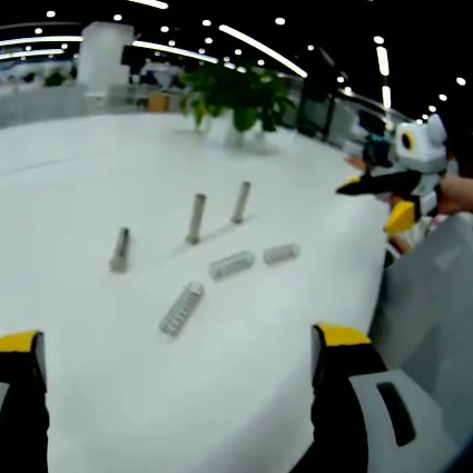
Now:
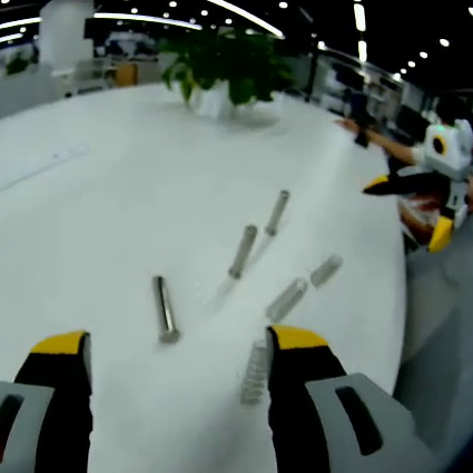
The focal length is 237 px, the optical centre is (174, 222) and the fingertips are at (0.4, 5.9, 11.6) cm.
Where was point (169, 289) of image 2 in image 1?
[132, 240]
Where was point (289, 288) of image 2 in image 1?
[234, 255]
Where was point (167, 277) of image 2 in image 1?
[133, 233]
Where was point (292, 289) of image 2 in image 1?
[236, 257]
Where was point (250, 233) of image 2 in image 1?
[200, 200]
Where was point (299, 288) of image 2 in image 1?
[246, 259]
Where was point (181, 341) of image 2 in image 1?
[130, 272]
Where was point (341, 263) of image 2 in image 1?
[299, 252]
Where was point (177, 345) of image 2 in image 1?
[126, 275]
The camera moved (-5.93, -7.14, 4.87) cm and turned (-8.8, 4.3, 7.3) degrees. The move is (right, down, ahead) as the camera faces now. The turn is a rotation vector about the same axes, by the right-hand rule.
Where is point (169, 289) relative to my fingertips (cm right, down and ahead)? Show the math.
In image 1: (132, 240)
Lens distortion: small
Corrected for the turn = (132, 240) rotated by (8.8, -4.3, -7.3) degrees = (114, 210)
Shift in y = 210 - 289 = -79 px
Pixels from centre = 210 - 222 = -12 px
Depth = (focal length × move down - pixels from centre × move ahead) / shift = (237 × (-7.14) - (-12) × 4.87) / (-79) = (-1692.18 - (-58.44)) / (-79) = -1633.74 / (-79) = 20.7 cm
Right of the camera = (x - centre x) × depth / focal length = (169 - 174) × 20.7 / 237 = -0.4 cm
Down from the camera = (y - centre y) × depth / focal length = (289 - 222) × 20.7 / 237 = 5.9 cm
From the fingertips = (right, down, depth) - fingertips = (-0.4, 5.9, 20.7) - (0.4, 5.9, 11.6) = (-0.8, 0.0, 9.1) cm
Would the fingertips close on that exact spot? no
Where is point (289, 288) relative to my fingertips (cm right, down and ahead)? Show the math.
In image 1: (234, 255)
Lens distortion: too large to triangulate
Depth ≈ 20.3 cm
Right of the camera ≈ 11.2 cm
Down from the camera ≈ 6.4 cm
From the fingertips = (right, down, depth) - fingertips = (11.2, 6.4, 20.3) - (0.4, 5.9, 11.6) = (10.8, 0.5, 8.7) cm
Would the fingertips close on that exact spot? no
